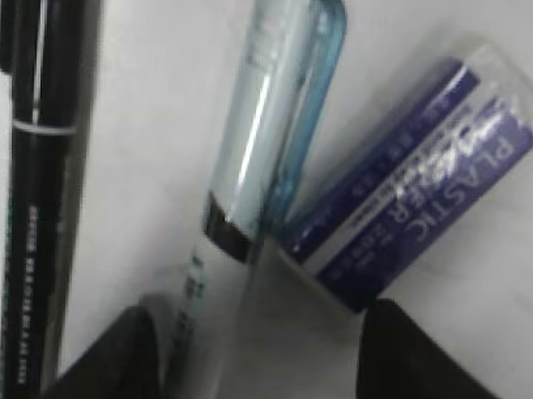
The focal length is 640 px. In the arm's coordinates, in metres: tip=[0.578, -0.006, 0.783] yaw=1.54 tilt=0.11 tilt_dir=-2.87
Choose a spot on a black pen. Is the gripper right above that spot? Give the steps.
Black pen: at (42, 167)
Where the gripper would land: (261, 345)
Offset right in the picture ≈ -0.035 m
Offset up in the picture ≈ 0.038 m
Picture right, in the arm's axes = (cos(yaw), sin(yaw)) = (cos(1.54), sin(1.54)) = (0.031, 1.000)
Picture up, in the arm's axes = (-sin(yaw), cos(yaw)) = (-1.000, 0.031)
Move = offset right × picture right + offset up × picture up = -0.035 × (0.031, 1.000) + 0.038 × (-1.000, 0.031) = (-0.039, -0.034) m
Goal = tip + move = (0.578, -0.006) + (-0.039, -0.034) = (0.539, -0.040) m
Distance to move = √((-0.039)² + (-0.034)²) = 0.052 m
Lined up (within 0.02 m)? 0.052 ≥ 0.02, so no
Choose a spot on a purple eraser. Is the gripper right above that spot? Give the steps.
Purple eraser: at (419, 192)
Where the gripper would land: (261, 345)
Offset right in the picture ≈ 0.025 m
Offset up in the picture ≈ 0.034 m
Picture right, in the arm's axes = (cos(yaw), sin(yaw)) = (cos(1.54), sin(1.54)) = (0.031, 1.000)
Picture up, in the arm's axes = (-sin(yaw), cos(yaw)) = (-1.000, 0.031)
Move = offset right × picture right + offset up × picture up = 0.025 × (0.031, 1.000) + 0.034 × (-1.000, 0.031) = (-0.033, 0.026) m
Goal = tip + move = (0.578, -0.006) + (-0.033, 0.026) = (0.545, 0.020) m
Distance to move = √((-0.033)² + 0.026²) = 0.042 m
Lined up (within 0.02 m)? 0.042 ≥ 0.02, so no
